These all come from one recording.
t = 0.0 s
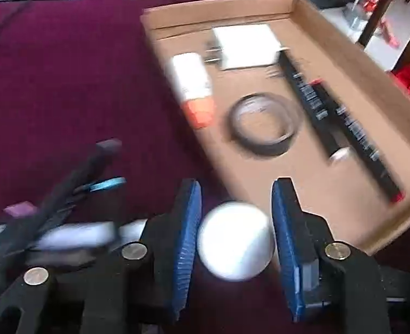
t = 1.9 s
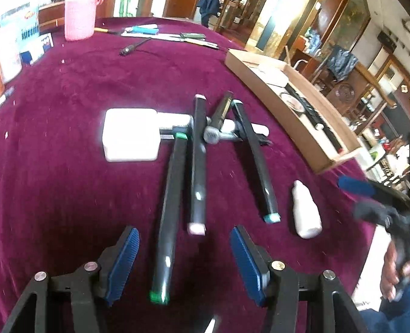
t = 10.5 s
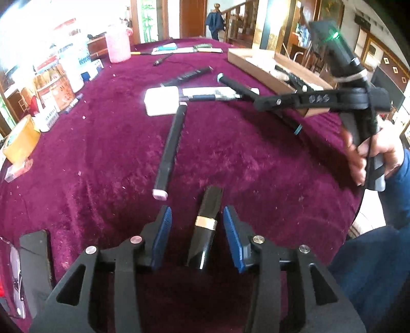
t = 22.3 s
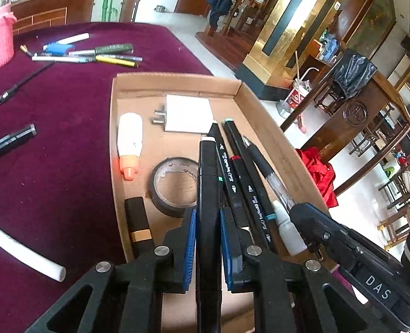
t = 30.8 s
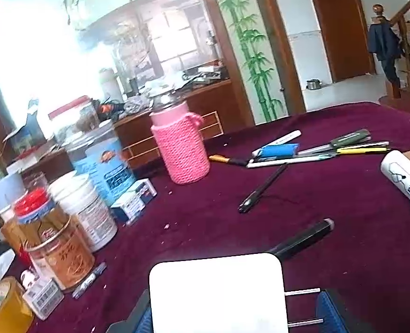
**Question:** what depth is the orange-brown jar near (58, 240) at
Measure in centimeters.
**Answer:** 33.6

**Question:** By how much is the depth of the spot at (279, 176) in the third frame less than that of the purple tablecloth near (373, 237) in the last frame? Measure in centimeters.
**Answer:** 9.0

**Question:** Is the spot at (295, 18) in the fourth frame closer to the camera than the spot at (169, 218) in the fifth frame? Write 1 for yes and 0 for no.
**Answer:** 0

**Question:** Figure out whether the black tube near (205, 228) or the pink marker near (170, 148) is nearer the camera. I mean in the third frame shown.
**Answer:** black tube

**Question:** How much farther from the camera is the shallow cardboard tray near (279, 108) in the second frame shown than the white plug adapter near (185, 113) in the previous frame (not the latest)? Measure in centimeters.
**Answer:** 5.2

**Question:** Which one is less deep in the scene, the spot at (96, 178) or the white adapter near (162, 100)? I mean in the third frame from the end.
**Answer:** spot at (96, 178)

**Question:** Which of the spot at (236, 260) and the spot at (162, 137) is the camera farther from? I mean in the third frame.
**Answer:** spot at (162, 137)

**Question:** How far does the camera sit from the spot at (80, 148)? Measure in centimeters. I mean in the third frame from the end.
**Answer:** 18.3

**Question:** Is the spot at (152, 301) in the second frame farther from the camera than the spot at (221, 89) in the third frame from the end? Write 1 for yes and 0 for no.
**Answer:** 0

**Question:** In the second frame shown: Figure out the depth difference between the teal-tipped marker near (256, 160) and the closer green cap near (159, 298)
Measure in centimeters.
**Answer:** 9.1

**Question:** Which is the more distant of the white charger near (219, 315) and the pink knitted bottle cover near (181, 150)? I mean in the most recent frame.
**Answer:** pink knitted bottle cover

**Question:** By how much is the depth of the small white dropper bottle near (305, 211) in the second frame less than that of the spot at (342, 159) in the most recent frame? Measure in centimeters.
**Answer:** 26.9

